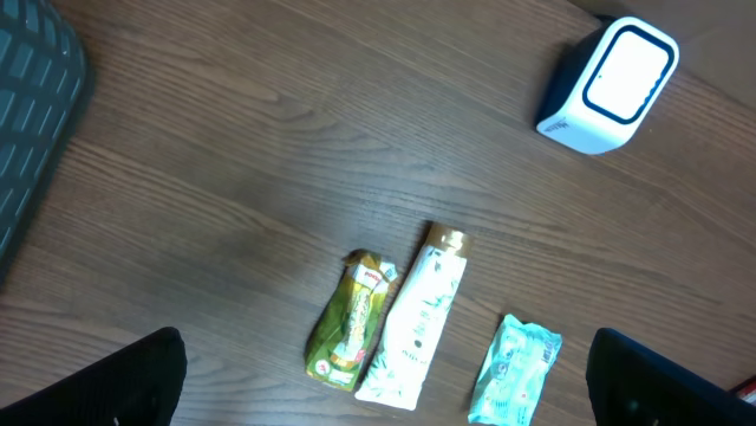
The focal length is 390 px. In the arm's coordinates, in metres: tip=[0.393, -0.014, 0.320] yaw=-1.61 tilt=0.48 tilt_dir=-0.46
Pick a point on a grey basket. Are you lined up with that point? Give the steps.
Grey basket: at (45, 78)
Spot straight below the gripper: (315, 239)
Offset right in the image ≈ -0.214 m
Offset up in the image ≈ 0.133 m
Image right, in the arm's axes = (cos(yaw), sin(yaw)) = (cos(-1.61), sin(-1.61)) = (-0.039, -0.999)
Image up, in the arm's axes = (-sin(yaw), cos(yaw)) = (0.999, -0.039)
Move = offset right × image right + offset up × image up = -0.214 × (-0.039, -0.999) + 0.133 × (0.999, -0.039) = (0.141, 0.209) m
Goal = tip + move = (0.393, -0.014) + (0.141, 0.209) = (0.534, 0.195) m
Distance to move = √(0.141² + 0.209²) = 0.252 m
Lined up (within 0.02 m)? 0.252 ≥ 0.02, so no
